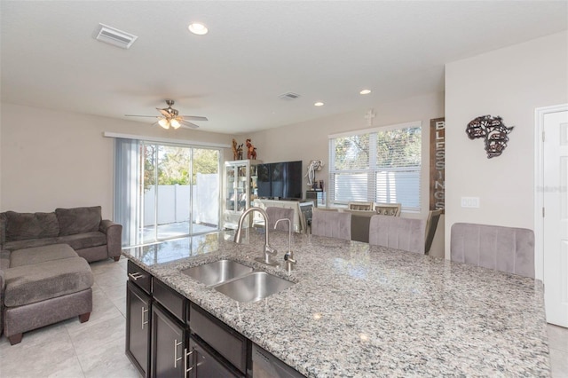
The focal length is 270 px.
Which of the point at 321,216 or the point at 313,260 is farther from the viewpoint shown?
the point at 321,216

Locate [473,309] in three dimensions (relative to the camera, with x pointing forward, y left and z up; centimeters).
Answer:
(106, -75, -48)

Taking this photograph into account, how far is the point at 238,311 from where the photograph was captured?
1036 millimetres

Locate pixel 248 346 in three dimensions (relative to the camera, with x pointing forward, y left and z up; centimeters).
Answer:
(98, 13, -58)

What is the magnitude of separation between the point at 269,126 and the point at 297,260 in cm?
498

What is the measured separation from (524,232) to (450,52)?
6.63 ft

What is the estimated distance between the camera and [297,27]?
7.39 ft

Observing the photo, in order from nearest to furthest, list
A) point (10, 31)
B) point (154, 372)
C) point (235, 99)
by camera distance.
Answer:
point (154, 372)
point (10, 31)
point (235, 99)

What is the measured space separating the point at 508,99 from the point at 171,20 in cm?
326

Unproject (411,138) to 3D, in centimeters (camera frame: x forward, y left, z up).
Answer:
(425, -203, 80)

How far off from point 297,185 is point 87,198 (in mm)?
4089

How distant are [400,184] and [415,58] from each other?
2.10 meters

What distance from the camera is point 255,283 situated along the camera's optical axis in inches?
60.8

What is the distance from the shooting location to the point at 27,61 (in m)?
2.86

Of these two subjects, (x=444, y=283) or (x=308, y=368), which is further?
(x=444, y=283)

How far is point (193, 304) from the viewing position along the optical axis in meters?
1.26

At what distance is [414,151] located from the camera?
4.22 meters

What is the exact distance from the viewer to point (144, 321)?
5.57 ft

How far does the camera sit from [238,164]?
6.80 metres

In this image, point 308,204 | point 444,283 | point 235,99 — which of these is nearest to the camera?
point 444,283

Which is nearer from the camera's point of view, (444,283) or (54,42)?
(444,283)

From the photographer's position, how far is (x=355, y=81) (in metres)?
3.46

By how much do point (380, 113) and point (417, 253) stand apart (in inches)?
128
